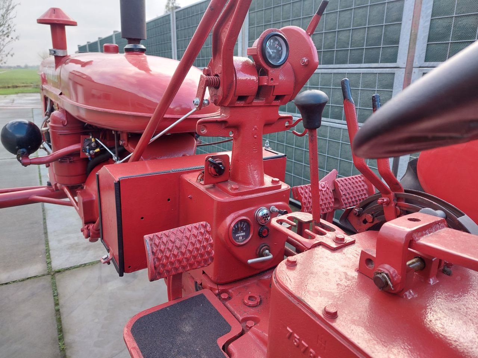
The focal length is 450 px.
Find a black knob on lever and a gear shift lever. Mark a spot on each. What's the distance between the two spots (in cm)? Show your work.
Black knob on lever: pixel (311, 107), depth ≈ 87.0 cm
Gear shift lever: pixel (312, 122), depth ≈ 88.0 cm
Difference across the image ≈ 2.9 cm
Depth difference = 88.0 − 87.0 = 1.0 cm
Distance = √(difference across the image² + depth difference²) = √(2.9² + 1.0²) = 3.1 cm
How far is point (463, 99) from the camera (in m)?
0.44
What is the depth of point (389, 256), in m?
0.68
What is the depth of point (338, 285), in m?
0.70
